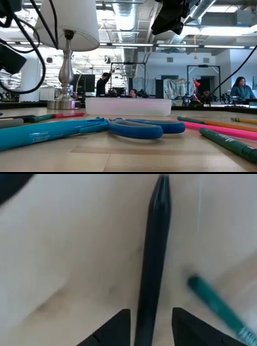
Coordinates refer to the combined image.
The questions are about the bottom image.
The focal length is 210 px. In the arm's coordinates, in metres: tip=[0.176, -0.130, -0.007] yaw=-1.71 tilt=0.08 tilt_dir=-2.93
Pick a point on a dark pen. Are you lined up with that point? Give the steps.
Dark pen: pixel (148, 287)
Where the gripper would land: (153, 317)
Offset right in the picture ≈ -0.002 m
Offset up in the picture ≈ 0.018 m
Picture right, in the arm's axes = (cos(yaw), sin(yaw)) = (cos(-1.71), sin(-1.71)) = (-0.139, -0.990)
Picture up, in the arm's axes = (-sin(yaw), cos(yaw)) = (0.990, -0.139)
Move = offset right × picture right + offset up × picture up = -0.002 × (-0.139, -0.990) + 0.018 × (0.990, -0.139) = (0.018, -0.001) m
Target = tip + move = (0.176, -0.130) + (0.018, -0.001) = (0.194, -0.131) m
Length of the move = √(0.018² + (-0.001)²) = 0.018 m
Lined up (within 0.02 m)? 0.018 < 0.02, so yes
